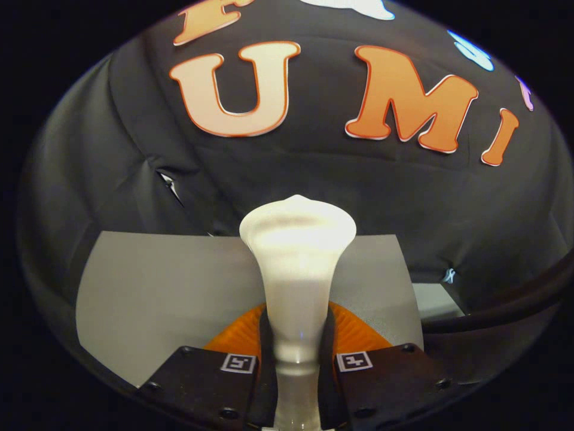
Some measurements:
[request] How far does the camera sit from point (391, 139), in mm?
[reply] About 418 mm
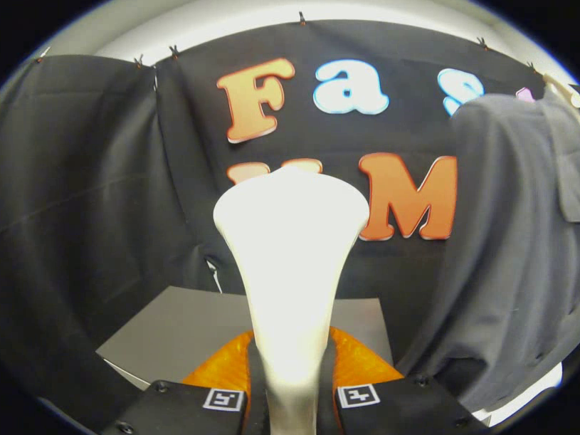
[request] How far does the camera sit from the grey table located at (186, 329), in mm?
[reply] About 397 mm
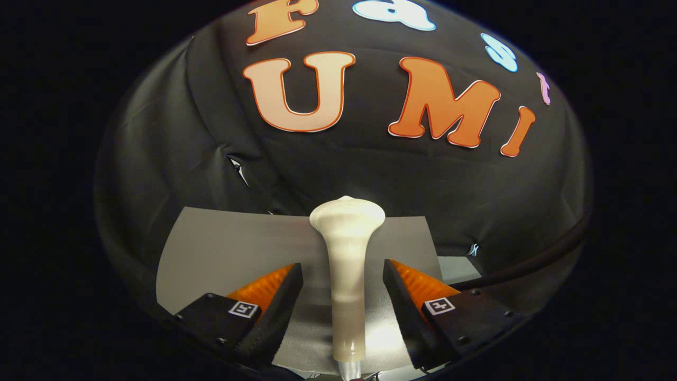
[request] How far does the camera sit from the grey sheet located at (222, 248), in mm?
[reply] About 245 mm
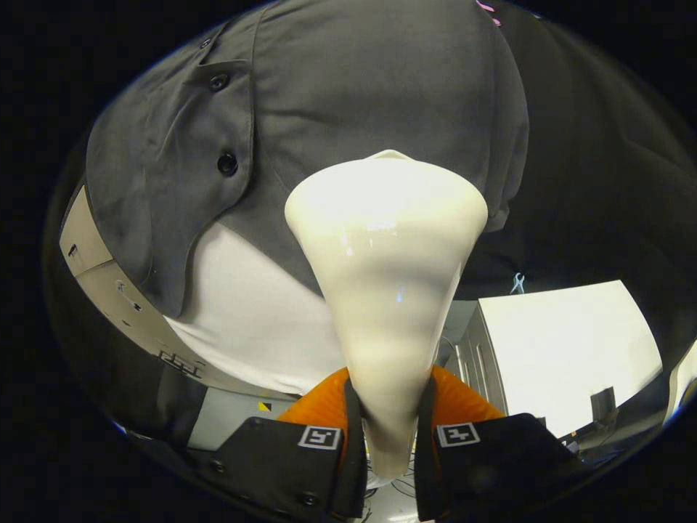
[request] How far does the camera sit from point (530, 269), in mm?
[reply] About 913 mm
